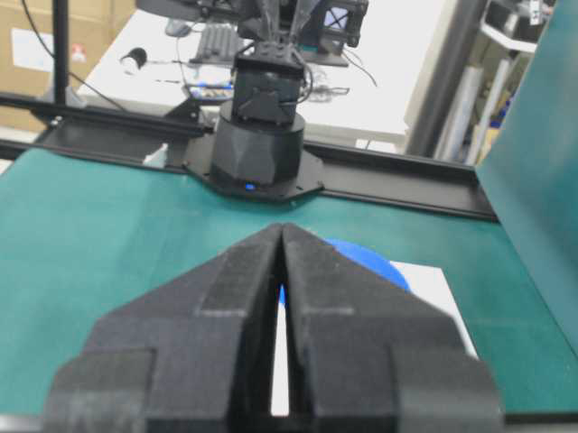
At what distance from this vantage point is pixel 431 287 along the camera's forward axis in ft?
2.08

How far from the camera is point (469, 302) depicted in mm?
623

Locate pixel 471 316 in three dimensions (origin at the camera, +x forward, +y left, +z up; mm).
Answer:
(604, -192, -94)

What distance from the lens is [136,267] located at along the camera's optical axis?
59.4 cm

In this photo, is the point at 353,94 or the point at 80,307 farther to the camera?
the point at 353,94

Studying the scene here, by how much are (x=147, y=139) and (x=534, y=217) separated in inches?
20.83

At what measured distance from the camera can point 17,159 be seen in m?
0.76

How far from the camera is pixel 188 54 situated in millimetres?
1243

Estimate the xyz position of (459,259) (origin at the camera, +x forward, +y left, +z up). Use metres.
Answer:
(0.692, -0.205, -0.041)

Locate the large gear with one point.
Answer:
[375,262]

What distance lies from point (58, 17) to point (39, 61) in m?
1.44

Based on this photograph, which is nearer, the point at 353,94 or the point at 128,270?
the point at 128,270

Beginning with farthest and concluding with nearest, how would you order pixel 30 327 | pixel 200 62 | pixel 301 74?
1. pixel 200 62
2. pixel 301 74
3. pixel 30 327

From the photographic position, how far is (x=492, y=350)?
0.56 meters

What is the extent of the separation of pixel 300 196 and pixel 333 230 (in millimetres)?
72

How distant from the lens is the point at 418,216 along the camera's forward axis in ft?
2.52

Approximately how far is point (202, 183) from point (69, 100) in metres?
0.28

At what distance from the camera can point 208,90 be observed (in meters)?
1.05
